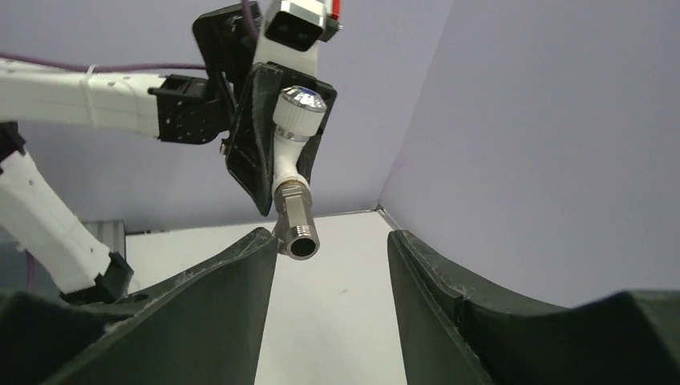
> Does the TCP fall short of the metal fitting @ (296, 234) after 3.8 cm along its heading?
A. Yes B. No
B
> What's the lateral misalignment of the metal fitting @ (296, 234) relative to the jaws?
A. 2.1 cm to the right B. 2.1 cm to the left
B
